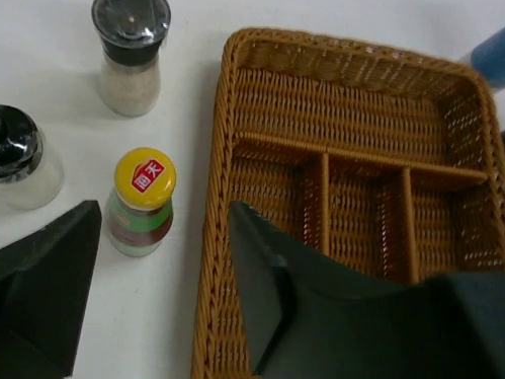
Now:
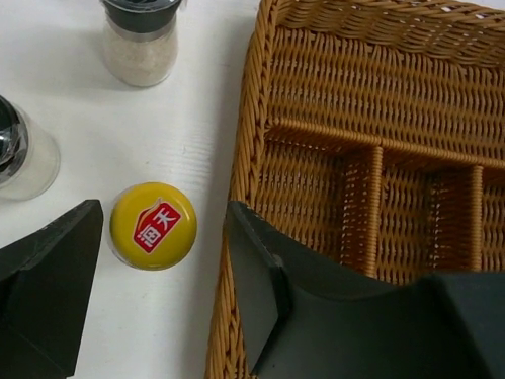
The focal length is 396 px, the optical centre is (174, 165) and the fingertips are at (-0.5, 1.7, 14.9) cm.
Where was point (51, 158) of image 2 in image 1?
[56, 171]
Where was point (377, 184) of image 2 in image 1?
[326, 186]
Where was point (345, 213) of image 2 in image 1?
[305, 214]
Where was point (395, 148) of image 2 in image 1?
[338, 155]
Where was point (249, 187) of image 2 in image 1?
[221, 188]
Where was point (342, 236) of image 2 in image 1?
[304, 233]
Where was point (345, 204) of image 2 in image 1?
[305, 208]
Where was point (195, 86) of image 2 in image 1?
[176, 115]
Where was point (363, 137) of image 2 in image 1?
[311, 146]
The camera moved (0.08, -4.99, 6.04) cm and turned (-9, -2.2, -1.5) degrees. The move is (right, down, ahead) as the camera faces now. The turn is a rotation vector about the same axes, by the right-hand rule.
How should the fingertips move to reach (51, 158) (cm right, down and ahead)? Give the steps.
Same point in image 1: (56, 171)
Lens distortion: small
Corrected for the turn = (56, 171) rotated by (9, 2.2, 1.5) degrees = (72, 106)
Shift in y = 106 − 158 = -52 px
Pixels from centre = 106 − 165 = -59 px
Depth = (focal length × move down − pixels from centre × move ahead) ÷ shift = (396 × (-4.99) − (-59) × 6.04) ÷ (-52) = (-1976.04 − (-356.36)) ÷ (-52) = -1619.68 ÷ (-52) = 31.1 cm
Right of the camera = (x − centre x) × depth ÷ focal length = (51 − 174) × 31.1 ÷ 396 = -9.7 cm
Down from the camera = (y − centre y) × depth ÷ focal length = (158 − 165) × 31.1 ÷ 396 = -0.5 cm
From the fingertips = (right, down, depth) − fingertips = (-9.7, -0.5, 31.1) − (-0.5, 1.7, 14.9) = (-9.2, -2.2, 16.2) cm
Between the fingers? no
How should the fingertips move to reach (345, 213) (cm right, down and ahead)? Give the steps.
Same point in image 1: (305, 214)
Lens distortion: small
Corrected for the turn = (305, 214) rotated by (9, 2.2, 1.5) degrees = (320, 155)
Shift in y = 155 − 213 = -58 px
Pixels from centre = 155 − 165 = -10 px
Depth = (focal length × move down − pixels from centre × move ahead) ÷ shift = (396 × (-4.99) − (-10) × 6.04) ÷ (-58) = (-1976.04 − (-60.4)) ÷ (-58) = -1915.64 ÷ (-58) = 33.0 cm
Right of the camera = (x − centre x) × depth ÷ focal length = (345 − 174) × 33.0 ÷ 396 = 14.2 cm
Down from the camera = (y − centre y) × depth ÷ focal length = (213 − 165) × 33.0 ÷ 396 = 4.0 cm
From the fingertips = (right, down, depth) − fingertips = (14.2, 4.0, 33.0) − (-0.5, 1.7, 14.9) = (14.7, 2.3, 18.1) cm
Between the fingers? no
